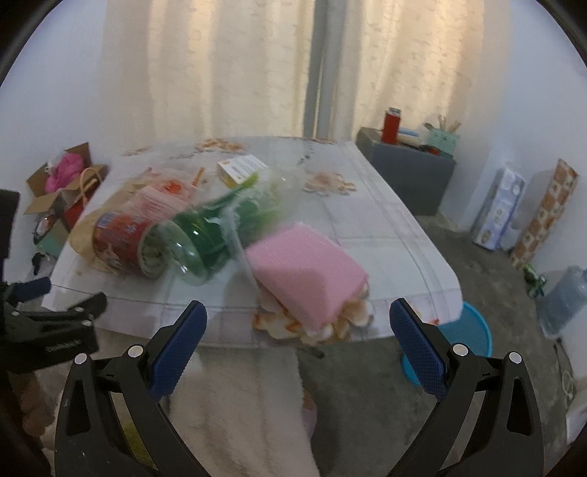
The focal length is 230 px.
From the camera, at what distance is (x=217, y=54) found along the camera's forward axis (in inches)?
32.08

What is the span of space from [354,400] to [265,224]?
51.5 cm

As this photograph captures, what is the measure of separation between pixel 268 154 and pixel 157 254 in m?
0.349

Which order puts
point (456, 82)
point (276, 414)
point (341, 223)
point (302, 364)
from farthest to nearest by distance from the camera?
point (456, 82), point (302, 364), point (341, 223), point (276, 414)

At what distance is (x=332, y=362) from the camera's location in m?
0.564

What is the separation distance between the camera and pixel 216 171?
397mm

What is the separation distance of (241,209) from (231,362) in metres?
0.148

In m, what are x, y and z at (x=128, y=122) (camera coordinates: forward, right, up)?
(0.943, -1.005, 0.708)

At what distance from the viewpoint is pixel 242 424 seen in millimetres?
141

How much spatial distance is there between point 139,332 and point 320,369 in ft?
1.658

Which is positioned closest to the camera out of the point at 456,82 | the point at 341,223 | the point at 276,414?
the point at 276,414

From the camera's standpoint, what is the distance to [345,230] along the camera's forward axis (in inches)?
11.31

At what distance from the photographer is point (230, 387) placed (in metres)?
0.165

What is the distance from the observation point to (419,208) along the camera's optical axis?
117.9cm

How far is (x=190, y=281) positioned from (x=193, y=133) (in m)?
1.197

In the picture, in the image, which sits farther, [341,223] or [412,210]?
[412,210]

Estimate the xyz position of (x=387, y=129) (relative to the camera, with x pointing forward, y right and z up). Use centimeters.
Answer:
(96.2, 42.8, 54.4)

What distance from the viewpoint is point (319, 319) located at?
180 mm

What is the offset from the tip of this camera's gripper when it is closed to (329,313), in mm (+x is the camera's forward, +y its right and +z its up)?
(54, 24, -22)

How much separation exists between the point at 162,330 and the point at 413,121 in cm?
150.5

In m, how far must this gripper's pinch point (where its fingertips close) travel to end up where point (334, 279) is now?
0.077

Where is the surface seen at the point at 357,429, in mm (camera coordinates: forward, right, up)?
(414, 144, -464)

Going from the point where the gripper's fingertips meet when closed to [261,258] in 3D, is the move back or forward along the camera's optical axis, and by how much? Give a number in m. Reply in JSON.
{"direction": "forward", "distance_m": 0.083}

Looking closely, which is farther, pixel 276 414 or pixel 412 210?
pixel 412 210

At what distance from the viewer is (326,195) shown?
0.349 metres

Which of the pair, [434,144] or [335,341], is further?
[434,144]

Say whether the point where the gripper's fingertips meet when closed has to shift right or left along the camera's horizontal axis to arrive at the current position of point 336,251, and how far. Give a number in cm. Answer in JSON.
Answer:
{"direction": "right", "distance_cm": 3.5}
